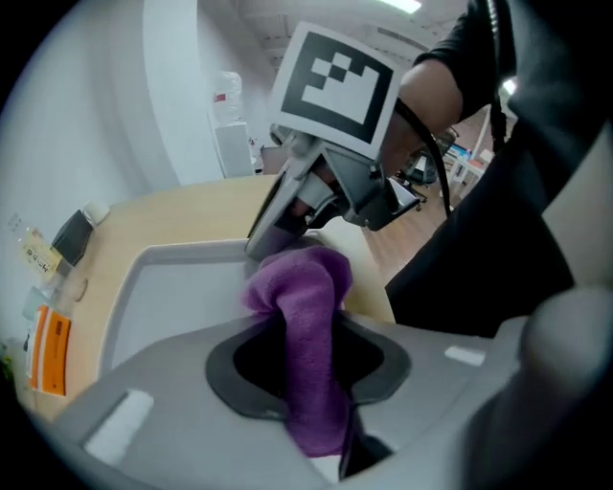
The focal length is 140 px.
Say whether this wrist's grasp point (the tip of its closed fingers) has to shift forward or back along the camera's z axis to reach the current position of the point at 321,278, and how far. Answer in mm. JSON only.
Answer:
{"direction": "back", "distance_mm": 19}

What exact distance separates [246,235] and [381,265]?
136.7 centimetres

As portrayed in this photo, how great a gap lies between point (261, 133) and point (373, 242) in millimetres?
3886

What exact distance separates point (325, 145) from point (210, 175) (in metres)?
1.268

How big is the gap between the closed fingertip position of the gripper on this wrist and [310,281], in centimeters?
3.6

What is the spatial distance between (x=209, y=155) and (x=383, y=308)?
54.47 inches

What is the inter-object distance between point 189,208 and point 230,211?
0.113m

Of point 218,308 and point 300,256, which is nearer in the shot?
point 300,256

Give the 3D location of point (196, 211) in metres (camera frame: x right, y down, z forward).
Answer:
(-0.220, -0.063, 0.245)

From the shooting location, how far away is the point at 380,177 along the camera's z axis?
0.273 ft

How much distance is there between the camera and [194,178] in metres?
0.765

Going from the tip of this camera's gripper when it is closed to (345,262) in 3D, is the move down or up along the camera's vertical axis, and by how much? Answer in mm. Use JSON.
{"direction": "up", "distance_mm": 38}

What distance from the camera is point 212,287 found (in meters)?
0.133

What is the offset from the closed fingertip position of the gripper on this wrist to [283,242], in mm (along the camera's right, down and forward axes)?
(-30, -53, 20)

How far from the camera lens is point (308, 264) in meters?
0.093

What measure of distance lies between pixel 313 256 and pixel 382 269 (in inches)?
54.28

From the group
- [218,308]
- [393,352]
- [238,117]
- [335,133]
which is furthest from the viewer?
[238,117]

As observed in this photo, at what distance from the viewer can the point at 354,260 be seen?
7.17 inches

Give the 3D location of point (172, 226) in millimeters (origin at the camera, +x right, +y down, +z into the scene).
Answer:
(-255, -31, 216)

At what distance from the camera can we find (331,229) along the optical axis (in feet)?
0.719

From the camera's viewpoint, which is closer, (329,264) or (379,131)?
(379,131)

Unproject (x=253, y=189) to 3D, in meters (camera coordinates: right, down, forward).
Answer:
(-0.116, -0.114, 0.292)

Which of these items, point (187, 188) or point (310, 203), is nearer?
point (310, 203)

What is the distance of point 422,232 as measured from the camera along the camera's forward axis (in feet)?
5.436

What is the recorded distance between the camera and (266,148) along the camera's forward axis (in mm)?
3487

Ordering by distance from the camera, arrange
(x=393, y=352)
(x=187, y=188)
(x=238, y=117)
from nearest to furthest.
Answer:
1. (x=393, y=352)
2. (x=187, y=188)
3. (x=238, y=117)

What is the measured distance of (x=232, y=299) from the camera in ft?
0.419
